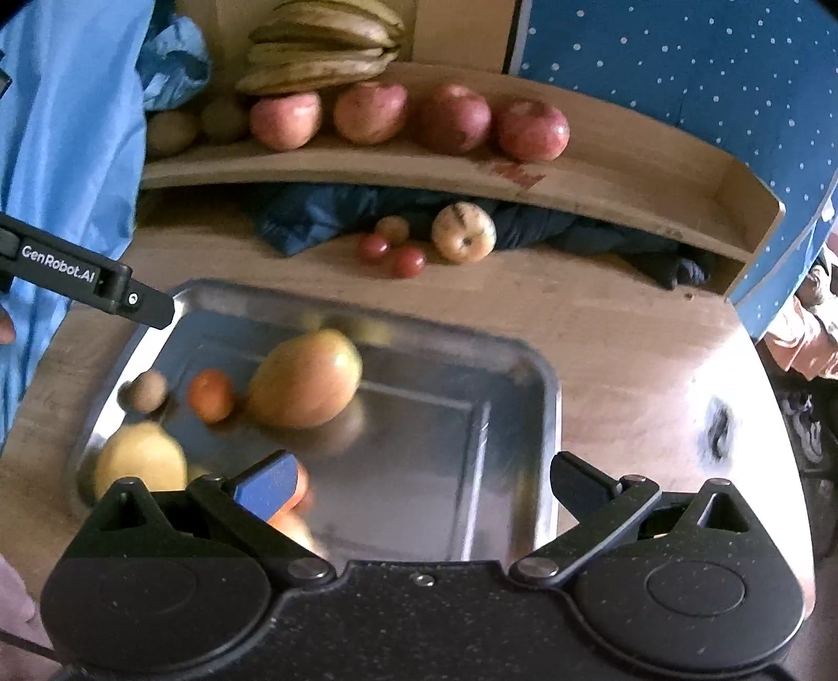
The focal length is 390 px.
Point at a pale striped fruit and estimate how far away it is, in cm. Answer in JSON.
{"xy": [464, 231], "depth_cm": 29.8}
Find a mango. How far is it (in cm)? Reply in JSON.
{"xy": [307, 379], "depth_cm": 20.2}
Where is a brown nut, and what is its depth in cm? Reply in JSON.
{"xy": [147, 391], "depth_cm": 20.9}
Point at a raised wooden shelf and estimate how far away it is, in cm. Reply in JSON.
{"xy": [602, 173], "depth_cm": 33.1}
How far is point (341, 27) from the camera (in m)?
0.225
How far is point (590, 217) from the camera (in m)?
0.327
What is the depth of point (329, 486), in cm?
21.4
